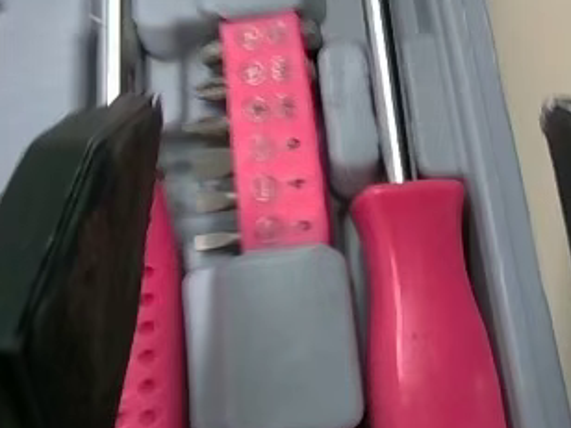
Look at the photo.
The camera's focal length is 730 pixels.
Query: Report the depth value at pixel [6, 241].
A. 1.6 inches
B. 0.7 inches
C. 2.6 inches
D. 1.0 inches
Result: C.
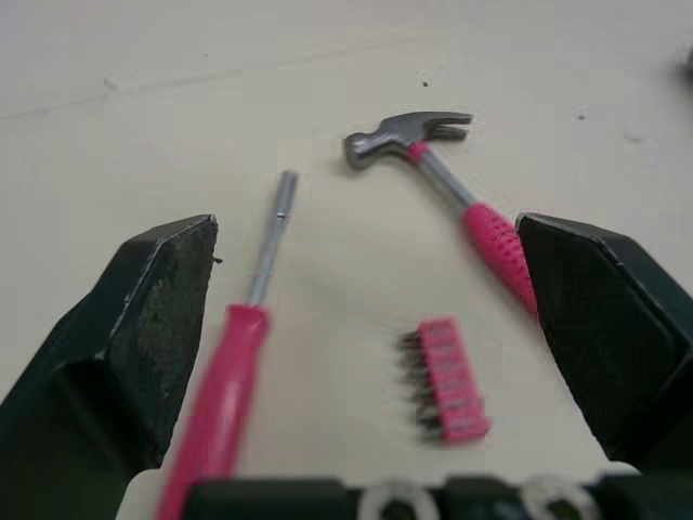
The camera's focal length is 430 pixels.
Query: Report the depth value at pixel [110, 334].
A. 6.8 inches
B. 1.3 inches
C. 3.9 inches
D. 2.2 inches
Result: D.
